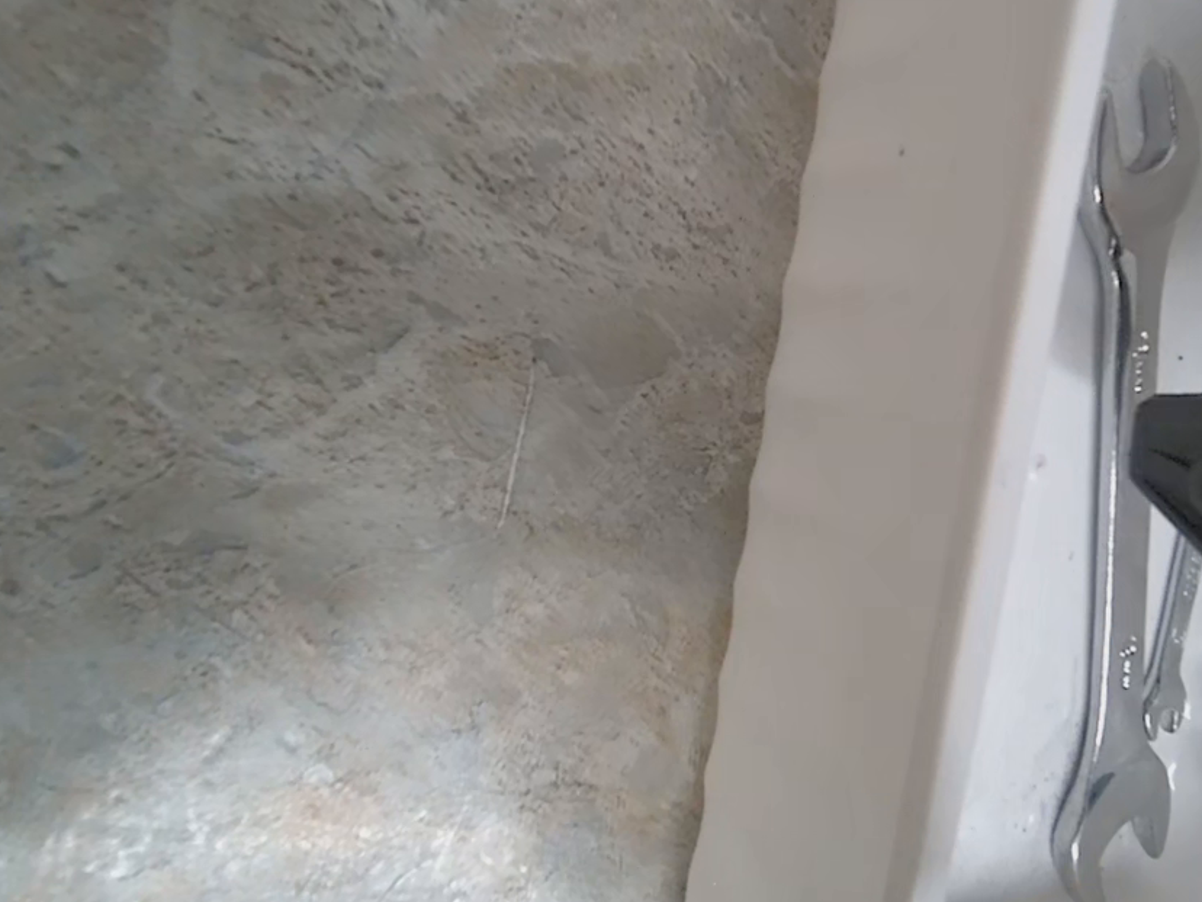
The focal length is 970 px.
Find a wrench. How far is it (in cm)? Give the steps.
Location: (1143, 185)
Opposite edges: (1110, 840), (1145, 63)
Size in pixels = sqrt((1145 - 1110)^2 + (840 - 63)^2) = 778 px
Actual size ≈ 15.5 cm
Distance from the camera = focal length * actual size / size in pixels = 970 * 15.5 / 778 = 19.3 cm
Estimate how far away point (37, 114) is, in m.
0.11
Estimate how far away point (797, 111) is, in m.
0.16
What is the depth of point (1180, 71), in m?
0.19
